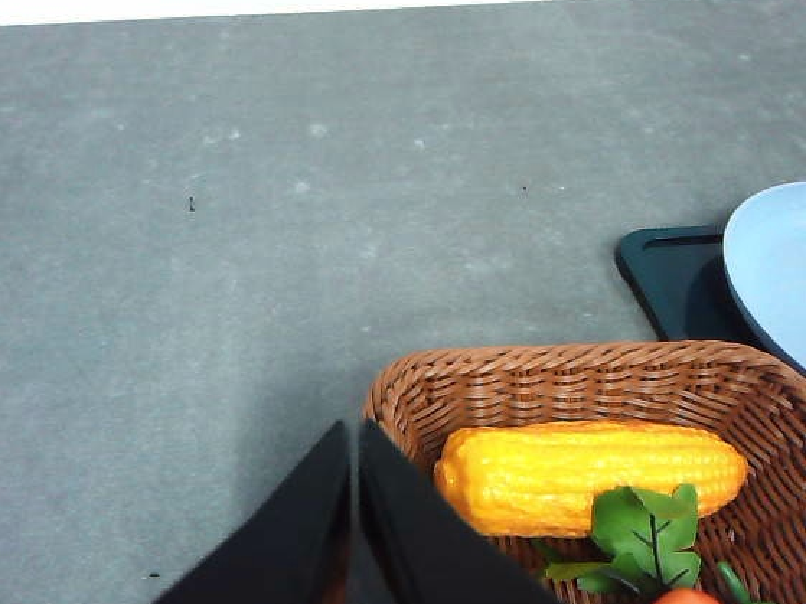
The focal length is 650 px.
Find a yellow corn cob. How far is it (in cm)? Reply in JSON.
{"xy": [532, 480], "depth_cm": 26.1}
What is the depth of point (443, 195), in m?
0.476
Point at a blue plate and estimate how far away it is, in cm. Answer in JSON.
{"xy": [766, 229], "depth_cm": 43.2}
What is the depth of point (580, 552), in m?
0.281
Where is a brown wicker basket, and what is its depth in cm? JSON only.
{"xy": [727, 388], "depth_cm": 30.3}
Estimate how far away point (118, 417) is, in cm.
34.7
